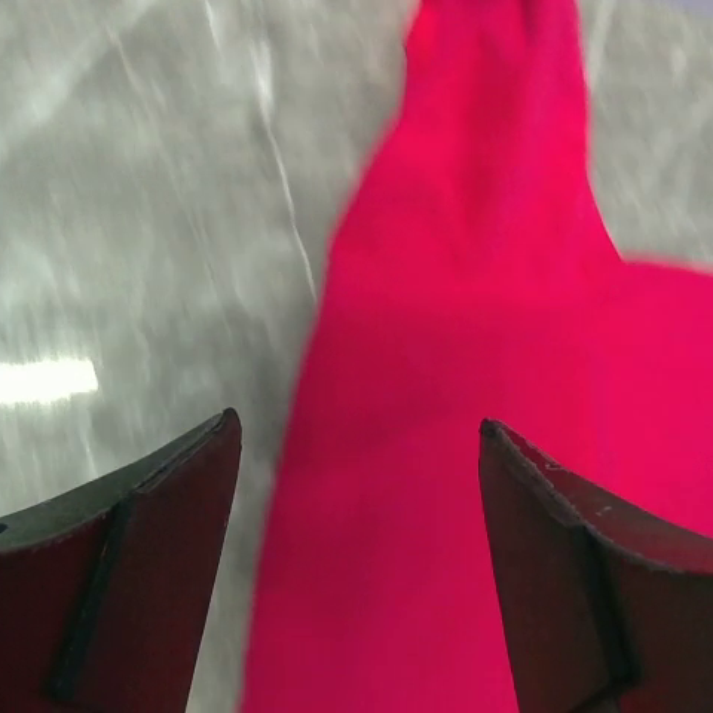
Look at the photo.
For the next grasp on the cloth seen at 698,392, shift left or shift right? right
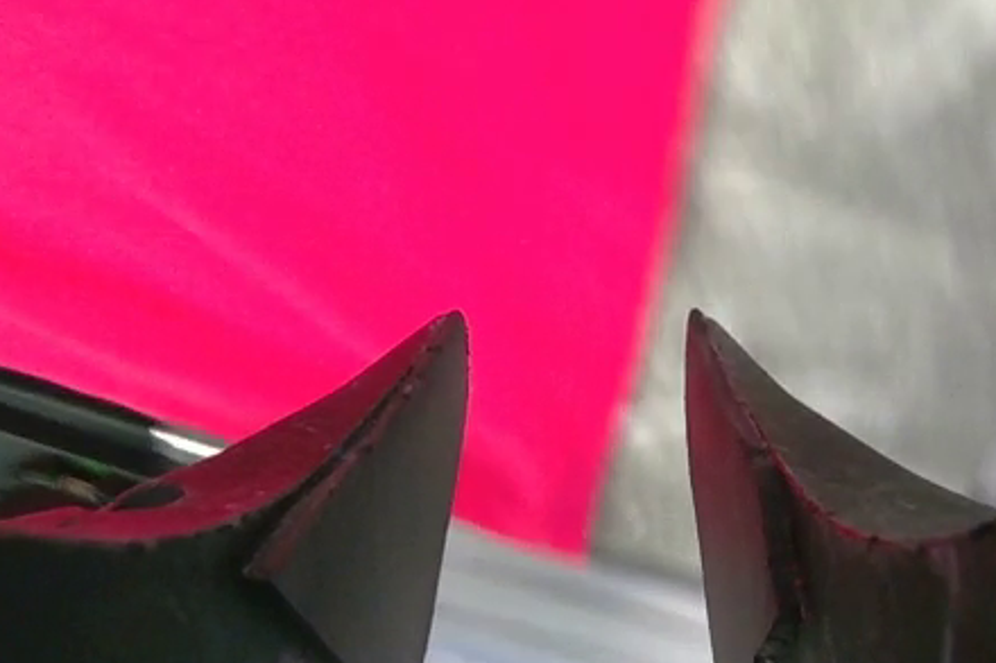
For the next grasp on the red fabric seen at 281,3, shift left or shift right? left
